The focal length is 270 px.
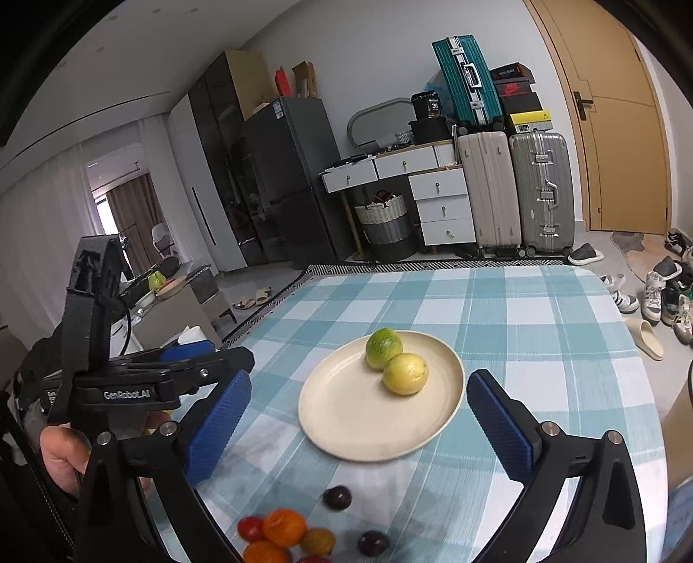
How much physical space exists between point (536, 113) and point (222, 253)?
339.9 centimetres

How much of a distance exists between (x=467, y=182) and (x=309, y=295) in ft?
4.013

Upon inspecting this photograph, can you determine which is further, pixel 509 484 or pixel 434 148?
pixel 434 148

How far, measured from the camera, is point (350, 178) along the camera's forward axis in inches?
65.02

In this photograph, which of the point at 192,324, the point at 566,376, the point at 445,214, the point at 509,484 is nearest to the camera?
the point at 509,484

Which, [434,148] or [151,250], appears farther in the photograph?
[151,250]

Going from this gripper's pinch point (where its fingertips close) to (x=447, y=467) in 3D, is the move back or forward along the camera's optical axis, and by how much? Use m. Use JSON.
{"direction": "forward", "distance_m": 0.073}

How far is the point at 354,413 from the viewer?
11.53 inches

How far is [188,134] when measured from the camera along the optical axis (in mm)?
2158

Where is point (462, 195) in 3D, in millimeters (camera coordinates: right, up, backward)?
(612, 618, -1412)

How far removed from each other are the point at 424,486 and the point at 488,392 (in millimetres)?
167

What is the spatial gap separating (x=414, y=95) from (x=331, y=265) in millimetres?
1418

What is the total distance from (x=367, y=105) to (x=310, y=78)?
2.061 feet

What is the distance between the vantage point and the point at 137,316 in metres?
0.950

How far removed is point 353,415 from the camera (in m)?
0.291

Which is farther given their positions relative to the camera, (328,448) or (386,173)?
(386,173)

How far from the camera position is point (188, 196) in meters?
2.704

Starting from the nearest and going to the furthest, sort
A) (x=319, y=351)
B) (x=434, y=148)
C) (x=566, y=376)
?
1. (x=566, y=376)
2. (x=319, y=351)
3. (x=434, y=148)

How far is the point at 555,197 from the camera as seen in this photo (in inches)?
42.69

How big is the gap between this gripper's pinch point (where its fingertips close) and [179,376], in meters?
0.097

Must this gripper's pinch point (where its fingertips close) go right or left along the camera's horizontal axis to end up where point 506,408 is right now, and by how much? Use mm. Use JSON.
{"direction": "right", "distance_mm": 51}

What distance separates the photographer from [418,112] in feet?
4.238

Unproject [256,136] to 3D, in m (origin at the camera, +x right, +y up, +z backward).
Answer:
(-0.852, 1.355, -1.777)

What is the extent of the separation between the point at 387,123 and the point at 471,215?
98.3 centimetres

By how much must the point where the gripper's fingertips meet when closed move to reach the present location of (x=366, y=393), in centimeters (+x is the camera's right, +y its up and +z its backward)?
(0.8, -7.9, -18.5)

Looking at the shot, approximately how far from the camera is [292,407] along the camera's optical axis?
33.2cm

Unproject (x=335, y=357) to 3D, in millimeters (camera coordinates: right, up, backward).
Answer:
(-34, -80, -367)
